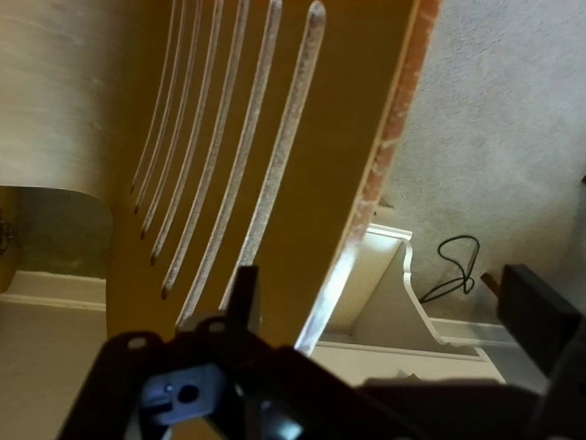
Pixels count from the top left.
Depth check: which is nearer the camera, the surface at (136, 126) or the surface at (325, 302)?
The surface at (325, 302)
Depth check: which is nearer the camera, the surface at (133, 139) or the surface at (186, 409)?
The surface at (186, 409)
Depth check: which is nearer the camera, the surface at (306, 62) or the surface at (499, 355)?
The surface at (306, 62)
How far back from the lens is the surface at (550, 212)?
About 128.4 cm
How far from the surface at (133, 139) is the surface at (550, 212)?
About 121.4 cm
